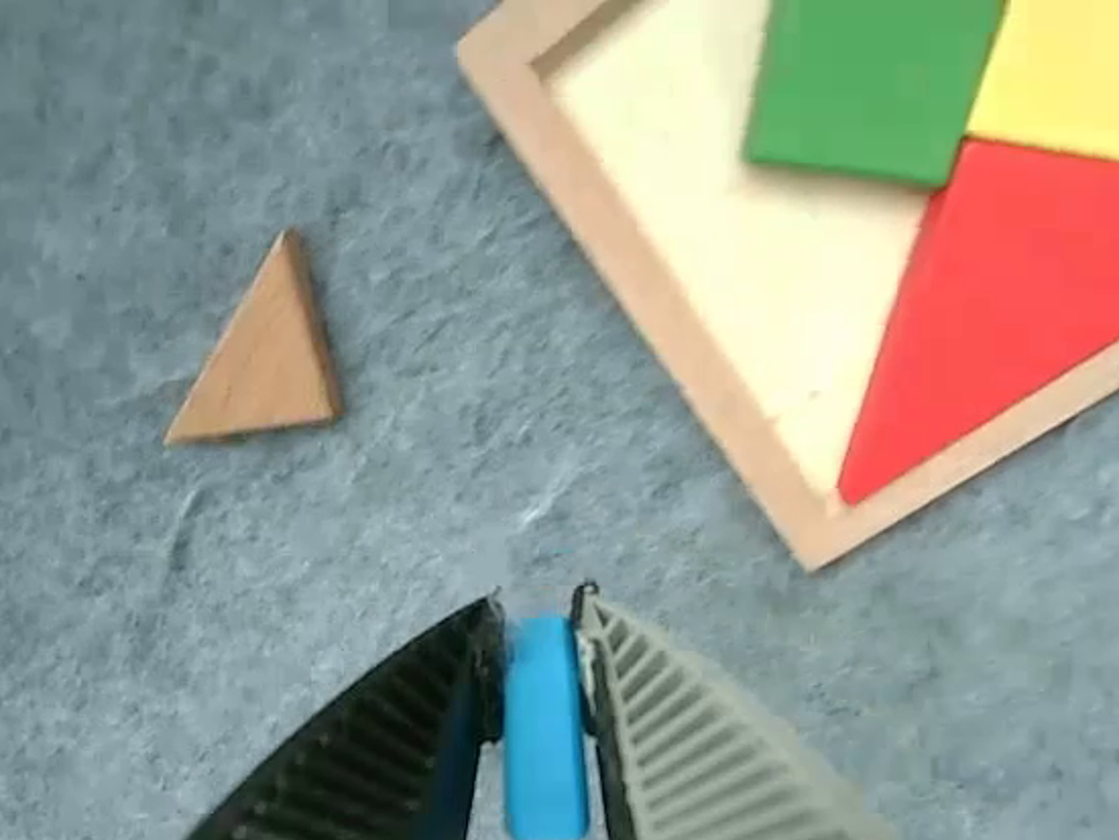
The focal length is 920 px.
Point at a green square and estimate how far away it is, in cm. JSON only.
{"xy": [875, 84], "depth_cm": 15.0}
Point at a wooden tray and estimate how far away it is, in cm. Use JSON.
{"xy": [637, 285], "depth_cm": 16.6}
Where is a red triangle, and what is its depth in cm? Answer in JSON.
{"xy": [1030, 285], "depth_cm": 16.4}
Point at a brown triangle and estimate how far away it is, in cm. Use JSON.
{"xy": [257, 367], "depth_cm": 17.2}
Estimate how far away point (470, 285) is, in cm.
17.5
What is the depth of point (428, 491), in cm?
19.3
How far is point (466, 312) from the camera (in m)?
0.177
